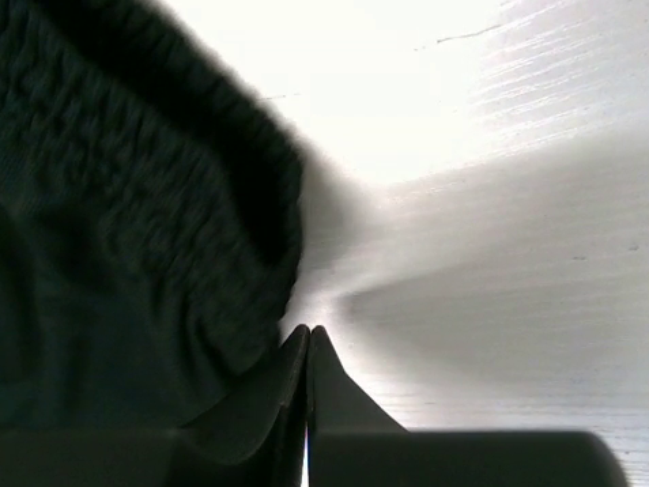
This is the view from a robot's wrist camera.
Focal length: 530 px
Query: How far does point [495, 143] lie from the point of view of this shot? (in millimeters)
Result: The depth is 120 mm.
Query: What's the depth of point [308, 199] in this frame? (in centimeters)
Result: Around 14.6 cm.
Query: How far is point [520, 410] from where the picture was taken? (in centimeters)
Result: It's 15.7 cm away.
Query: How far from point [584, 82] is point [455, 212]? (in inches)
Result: Around 1.6 in, point to point.
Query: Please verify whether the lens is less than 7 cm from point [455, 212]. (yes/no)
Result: no
